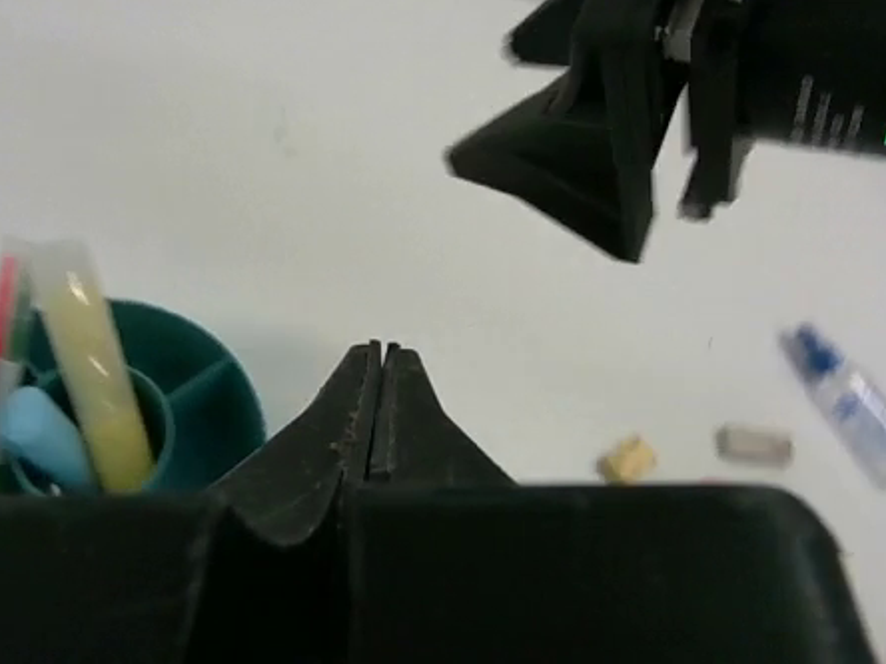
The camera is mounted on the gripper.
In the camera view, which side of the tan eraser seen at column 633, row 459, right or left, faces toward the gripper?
left

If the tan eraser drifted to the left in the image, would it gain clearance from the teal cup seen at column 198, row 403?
no

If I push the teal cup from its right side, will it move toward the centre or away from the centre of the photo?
away from the centre

